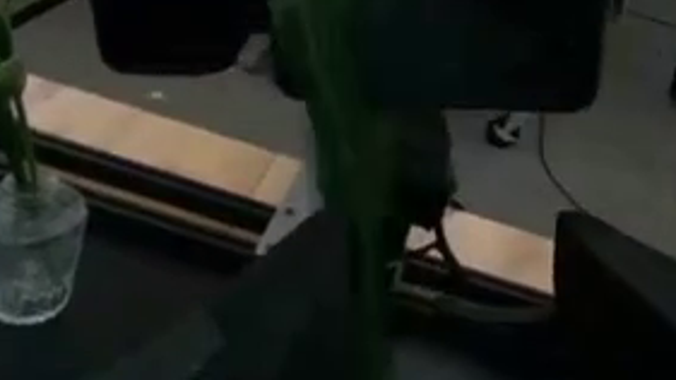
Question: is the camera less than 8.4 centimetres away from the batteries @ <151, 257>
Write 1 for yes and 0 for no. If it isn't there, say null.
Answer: null

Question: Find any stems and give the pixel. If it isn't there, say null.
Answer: <345, 87>

